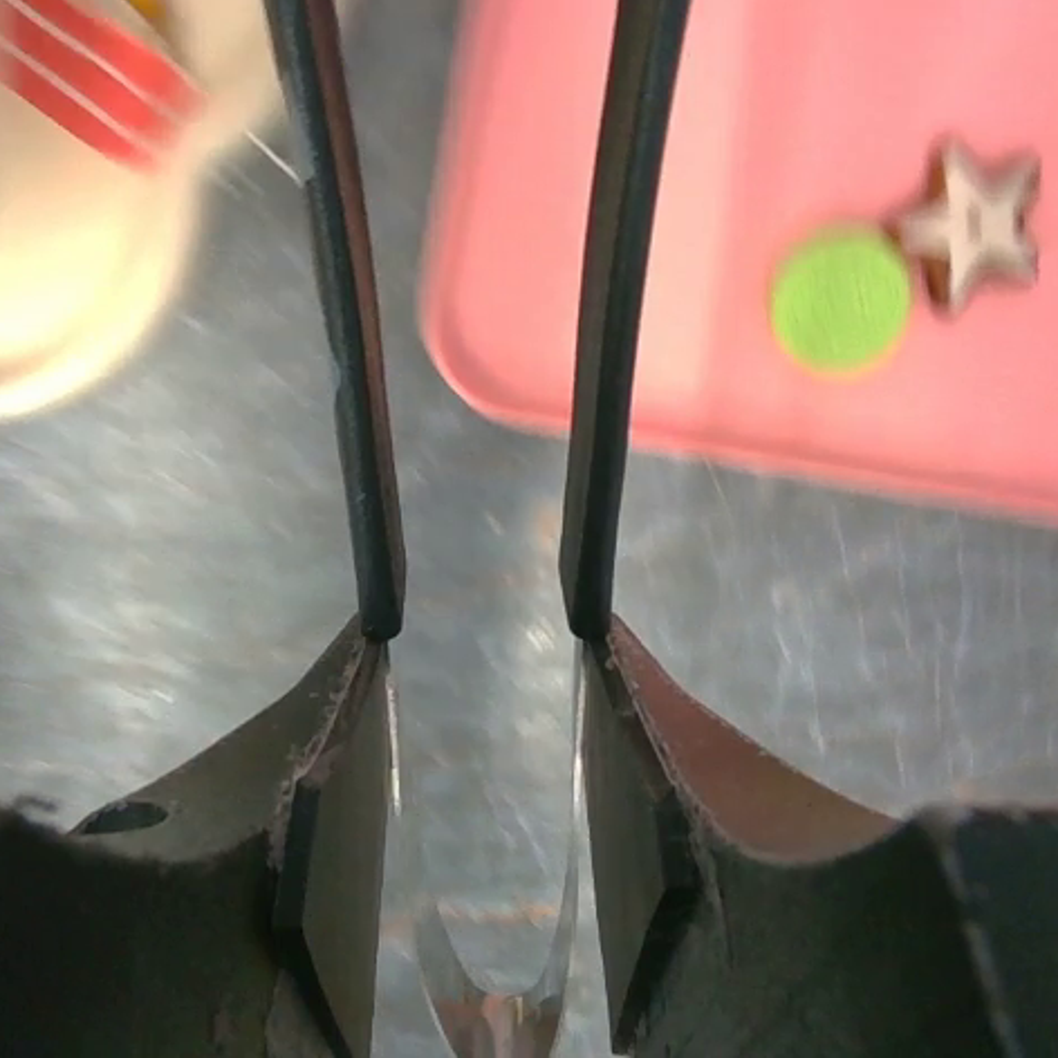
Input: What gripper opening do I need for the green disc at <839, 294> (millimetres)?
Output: approximately 43 mm
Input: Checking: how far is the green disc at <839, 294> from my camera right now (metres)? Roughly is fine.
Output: approximately 0.30 m
